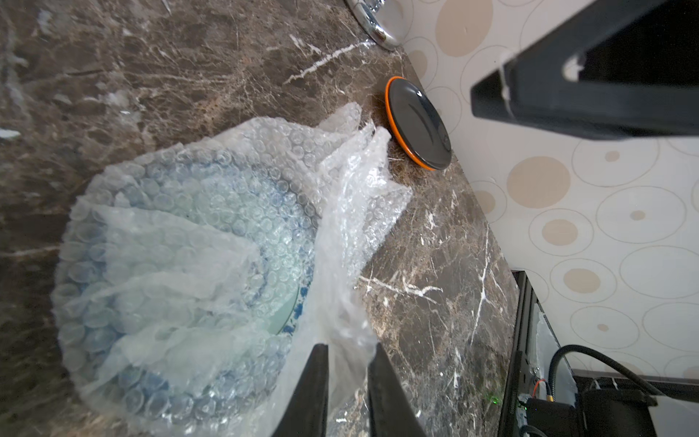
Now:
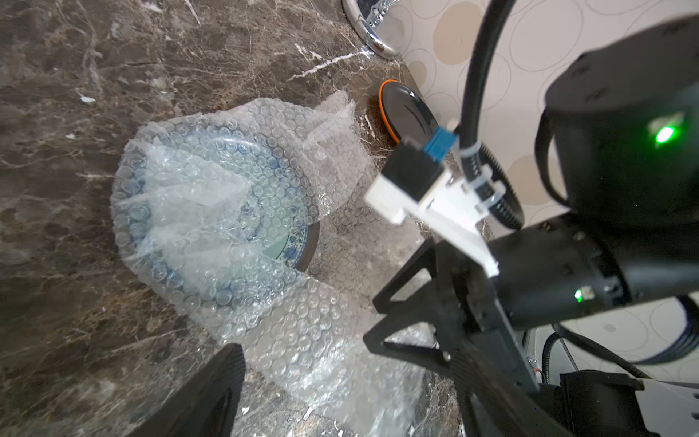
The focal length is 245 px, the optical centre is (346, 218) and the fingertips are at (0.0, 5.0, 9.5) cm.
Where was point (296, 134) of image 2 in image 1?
[304, 163]
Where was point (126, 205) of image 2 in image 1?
[79, 309]
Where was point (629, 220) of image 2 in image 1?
out of view
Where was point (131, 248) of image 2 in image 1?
[89, 372]
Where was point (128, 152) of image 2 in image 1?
[77, 220]
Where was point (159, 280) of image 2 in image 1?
[134, 412]
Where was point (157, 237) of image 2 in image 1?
[126, 351]
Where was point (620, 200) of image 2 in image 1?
out of view
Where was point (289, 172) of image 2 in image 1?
[296, 210]
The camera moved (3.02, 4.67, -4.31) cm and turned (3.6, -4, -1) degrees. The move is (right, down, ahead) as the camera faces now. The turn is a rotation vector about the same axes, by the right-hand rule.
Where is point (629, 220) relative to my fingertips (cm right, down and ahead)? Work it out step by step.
In image 1: out of view, so can't triangulate
Depth: about 11.1 cm
Right of the camera = (x - centre x) * depth / focal length = (629 - 346) * 11.1 / 245 = 12.8 cm
Down from the camera = (y - centre y) * depth / focal length = (220 - 218) * 11.1 / 245 = 0.1 cm
Offset = (right, down, depth) - fingertips = (12.8, 0.1, 11.1) - (0.0, 5.0, 9.5) = (12.8, -4.9, 1.6) cm
Is that point where the fingertips would close? no
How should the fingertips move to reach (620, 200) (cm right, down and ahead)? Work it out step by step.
In image 1: out of view, so can't triangulate
Depth: about 10.7 cm
Right of the camera = (x - centre x) * depth / focal length = (620 - 346) * 10.7 / 245 = 12.0 cm
Down from the camera = (y - centre y) * depth / focal length = (200 - 218) * 10.7 / 245 = -0.8 cm
Offset = (right, down, depth) - fingertips = (12.0, -0.8, 10.7) - (0.0, 5.0, 9.5) = (12.0, -5.8, 1.2) cm
Is that point where the fingertips would close? no
